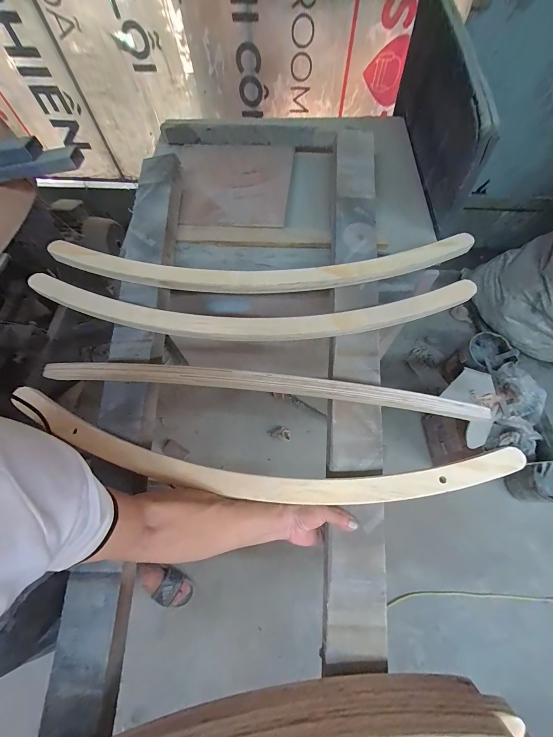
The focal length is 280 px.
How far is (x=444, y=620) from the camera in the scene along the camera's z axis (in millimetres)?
1008

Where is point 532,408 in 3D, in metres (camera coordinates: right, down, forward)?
(0.855, 0.134, 0.947)

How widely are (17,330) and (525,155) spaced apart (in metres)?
2.14

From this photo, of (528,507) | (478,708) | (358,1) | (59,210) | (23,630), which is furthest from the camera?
(59,210)

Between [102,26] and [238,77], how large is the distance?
732mm

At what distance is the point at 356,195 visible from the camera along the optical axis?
2.065 ft

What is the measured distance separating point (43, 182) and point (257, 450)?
1925 mm

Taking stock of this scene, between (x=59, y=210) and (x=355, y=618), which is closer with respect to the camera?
(x=355, y=618)

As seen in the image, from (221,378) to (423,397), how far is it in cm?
34.8

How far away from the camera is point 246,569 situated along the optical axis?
1110mm

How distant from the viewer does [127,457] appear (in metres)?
0.48

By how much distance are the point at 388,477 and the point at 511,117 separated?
1.45 meters

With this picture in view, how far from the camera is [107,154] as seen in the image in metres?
1.44

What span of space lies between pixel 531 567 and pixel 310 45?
1.94 meters

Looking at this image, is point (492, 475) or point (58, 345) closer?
point (492, 475)

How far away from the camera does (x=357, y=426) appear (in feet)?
1.67

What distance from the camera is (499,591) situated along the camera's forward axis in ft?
3.32

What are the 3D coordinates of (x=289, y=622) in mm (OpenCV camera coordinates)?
(48, 917, 1024)

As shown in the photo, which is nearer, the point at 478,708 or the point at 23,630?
the point at 478,708

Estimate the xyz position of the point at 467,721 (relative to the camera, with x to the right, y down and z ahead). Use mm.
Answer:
(231, 429, 344)

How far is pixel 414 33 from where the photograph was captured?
759 mm

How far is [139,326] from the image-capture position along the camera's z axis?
560 millimetres

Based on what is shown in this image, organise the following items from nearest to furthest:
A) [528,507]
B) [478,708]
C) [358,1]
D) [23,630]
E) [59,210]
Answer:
1. [478,708]
2. [23,630]
3. [358,1]
4. [528,507]
5. [59,210]
